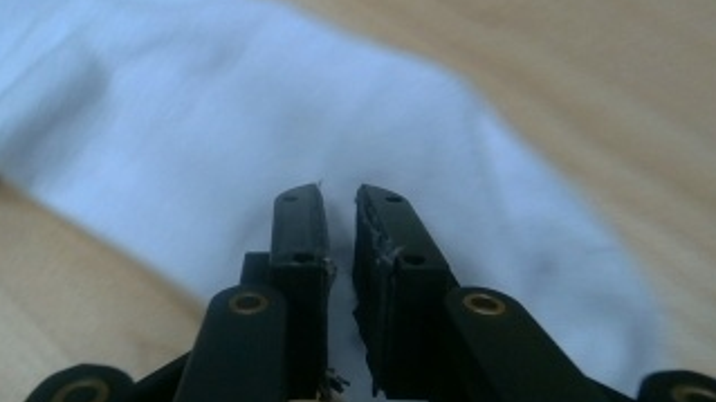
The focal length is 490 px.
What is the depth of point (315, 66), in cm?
14.3
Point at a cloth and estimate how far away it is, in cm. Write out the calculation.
Position in the image: (142, 90)
Endpoints: (173, 278), (321, 24)
Apparent span = √((321 − 173)² + (278 − 24)²) = 294 px
True span ≈ 8.7 cm
Distance from the camera = focal length × true span ÷ apparent span = 490 × 8.7 ÷ 294 = 14.5 cm
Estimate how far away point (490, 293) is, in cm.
7.3
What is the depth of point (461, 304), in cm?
7.1
